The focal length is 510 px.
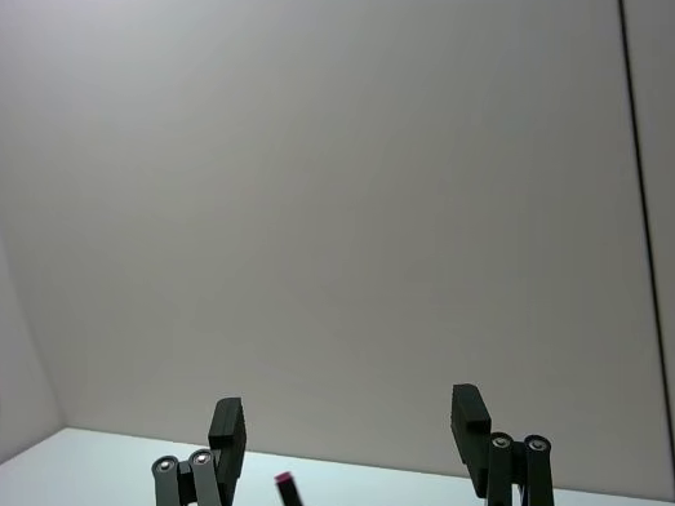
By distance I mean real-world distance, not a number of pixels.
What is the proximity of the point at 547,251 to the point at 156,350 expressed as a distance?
55.7cm

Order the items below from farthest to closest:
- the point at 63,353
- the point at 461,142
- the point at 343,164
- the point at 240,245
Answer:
the point at 63,353 > the point at 240,245 > the point at 343,164 > the point at 461,142

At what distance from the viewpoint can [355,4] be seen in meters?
0.481

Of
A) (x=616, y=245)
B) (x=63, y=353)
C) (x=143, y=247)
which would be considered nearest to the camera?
(x=616, y=245)

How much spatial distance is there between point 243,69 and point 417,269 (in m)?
0.287

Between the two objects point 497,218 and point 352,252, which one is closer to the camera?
point 497,218

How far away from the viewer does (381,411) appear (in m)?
0.599

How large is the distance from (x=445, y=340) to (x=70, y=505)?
543mm

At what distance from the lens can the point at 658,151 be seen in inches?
15.59

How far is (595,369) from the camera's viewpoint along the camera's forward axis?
0.463m

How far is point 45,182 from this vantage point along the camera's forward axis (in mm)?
744

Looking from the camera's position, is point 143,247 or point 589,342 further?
point 143,247

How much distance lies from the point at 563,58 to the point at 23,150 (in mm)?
725

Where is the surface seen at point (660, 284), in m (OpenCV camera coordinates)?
(0.268, 0.026, 0.420)

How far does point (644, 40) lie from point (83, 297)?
788mm

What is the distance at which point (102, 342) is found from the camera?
80.6cm

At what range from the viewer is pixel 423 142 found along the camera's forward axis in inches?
19.20

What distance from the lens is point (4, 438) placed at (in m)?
0.781

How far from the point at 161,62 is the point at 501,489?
1.934ft

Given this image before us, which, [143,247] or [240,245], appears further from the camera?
[143,247]

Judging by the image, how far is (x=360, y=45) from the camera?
0.492 meters

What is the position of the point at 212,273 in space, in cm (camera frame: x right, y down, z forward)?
(-16.2, 2.6, 65.8)

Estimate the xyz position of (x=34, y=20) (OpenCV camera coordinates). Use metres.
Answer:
(-0.386, -0.297, 0.642)
